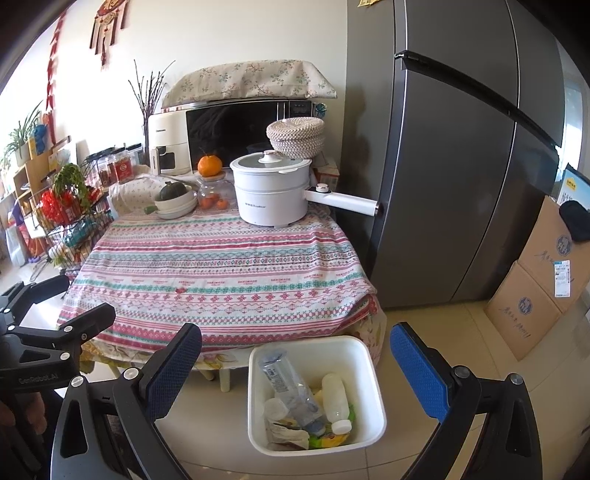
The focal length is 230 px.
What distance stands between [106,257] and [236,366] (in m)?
0.512

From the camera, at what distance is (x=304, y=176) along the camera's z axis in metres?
0.589

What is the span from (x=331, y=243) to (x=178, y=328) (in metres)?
0.414

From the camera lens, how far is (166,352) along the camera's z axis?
0.081m

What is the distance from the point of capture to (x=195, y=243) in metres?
0.586

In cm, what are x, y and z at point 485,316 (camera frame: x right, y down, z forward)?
(85.5, 25.6, 73.6)

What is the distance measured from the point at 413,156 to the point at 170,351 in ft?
1.820

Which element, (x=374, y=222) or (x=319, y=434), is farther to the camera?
(x=374, y=222)

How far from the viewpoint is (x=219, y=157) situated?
0.720 meters

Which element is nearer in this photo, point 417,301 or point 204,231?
point 204,231

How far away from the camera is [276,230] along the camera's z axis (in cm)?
63.5

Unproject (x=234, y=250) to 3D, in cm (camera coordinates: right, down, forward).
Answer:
(-15.7, -2.5, 56.3)

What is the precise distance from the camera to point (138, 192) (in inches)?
30.55

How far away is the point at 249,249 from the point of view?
22.19 inches

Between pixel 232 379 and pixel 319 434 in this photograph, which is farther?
pixel 232 379

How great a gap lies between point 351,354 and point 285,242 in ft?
1.056

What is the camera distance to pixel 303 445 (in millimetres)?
353

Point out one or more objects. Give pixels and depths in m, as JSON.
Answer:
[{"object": "white bin", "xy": [363, 355], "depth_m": 0.396}]
